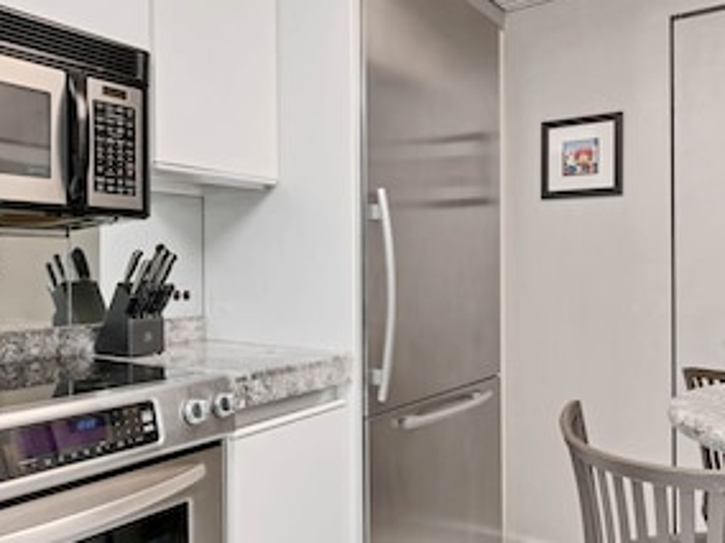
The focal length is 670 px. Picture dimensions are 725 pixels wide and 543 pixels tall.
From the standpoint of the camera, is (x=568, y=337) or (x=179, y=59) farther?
(x=568, y=337)

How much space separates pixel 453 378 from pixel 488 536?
0.74 meters

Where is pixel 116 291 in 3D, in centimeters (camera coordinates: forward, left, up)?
(193, 72, -6)

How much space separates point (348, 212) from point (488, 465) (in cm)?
133

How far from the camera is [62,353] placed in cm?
193

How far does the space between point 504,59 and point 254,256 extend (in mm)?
1539

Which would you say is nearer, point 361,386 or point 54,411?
point 54,411

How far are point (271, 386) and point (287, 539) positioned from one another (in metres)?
0.43

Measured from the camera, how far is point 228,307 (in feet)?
7.63

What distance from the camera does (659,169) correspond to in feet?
8.72

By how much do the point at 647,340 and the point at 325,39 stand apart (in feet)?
5.56

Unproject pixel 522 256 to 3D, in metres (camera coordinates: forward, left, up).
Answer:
(2.97, -0.69, 0.07)

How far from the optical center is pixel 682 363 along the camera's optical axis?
2617 mm

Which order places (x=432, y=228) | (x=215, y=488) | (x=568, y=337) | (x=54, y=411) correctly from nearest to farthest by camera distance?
(x=54, y=411) → (x=215, y=488) → (x=432, y=228) → (x=568, y=337)

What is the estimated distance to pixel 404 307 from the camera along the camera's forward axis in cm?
223

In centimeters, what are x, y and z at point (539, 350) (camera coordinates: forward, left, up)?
(292, -76, -34)

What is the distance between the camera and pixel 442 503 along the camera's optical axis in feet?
8.03

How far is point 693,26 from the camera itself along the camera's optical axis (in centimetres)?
260

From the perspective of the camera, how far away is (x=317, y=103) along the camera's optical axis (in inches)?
83.8

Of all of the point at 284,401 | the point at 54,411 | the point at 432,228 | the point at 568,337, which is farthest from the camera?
the point at 568,337

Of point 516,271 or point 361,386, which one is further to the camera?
point 516,271

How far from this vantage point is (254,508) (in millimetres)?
1708

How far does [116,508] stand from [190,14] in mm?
1346
